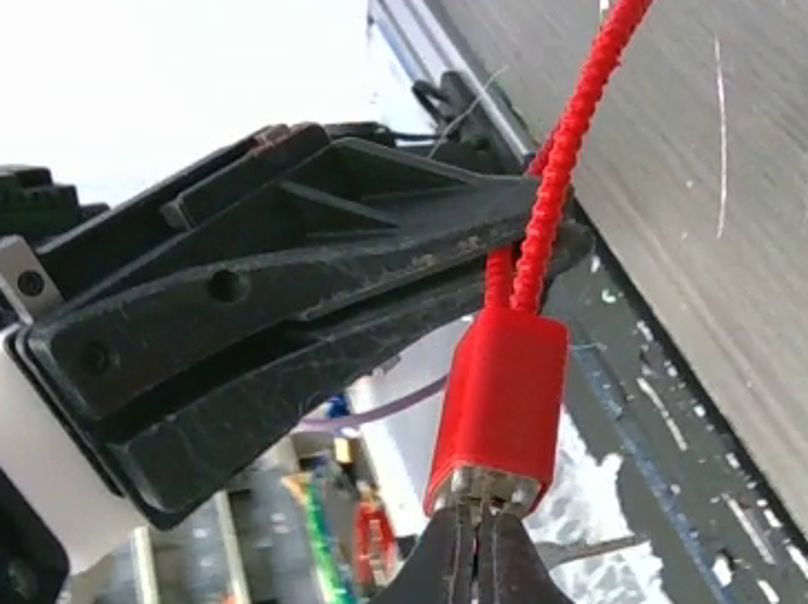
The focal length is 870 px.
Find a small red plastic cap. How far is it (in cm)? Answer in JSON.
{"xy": [494, 452], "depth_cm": 14.3}
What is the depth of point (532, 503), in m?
0.149
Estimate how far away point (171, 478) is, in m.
0.206
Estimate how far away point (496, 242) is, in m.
0.195
